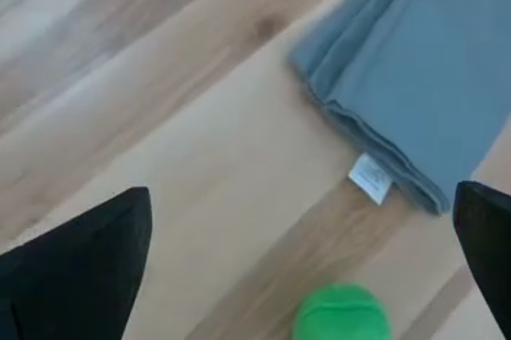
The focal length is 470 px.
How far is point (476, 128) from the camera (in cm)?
28.1
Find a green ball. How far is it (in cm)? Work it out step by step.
Location: (342, 334)
Edges: (294, 331), (388, 331)
Apparent size = 388 − 294 = 94 px
Real size ≈ 4.5 cm
Depth = focal length × real size / apparent size = 470 × 4.5 / 94 = 22.5 cm
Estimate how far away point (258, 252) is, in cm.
25.5
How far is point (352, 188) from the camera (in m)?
0.273
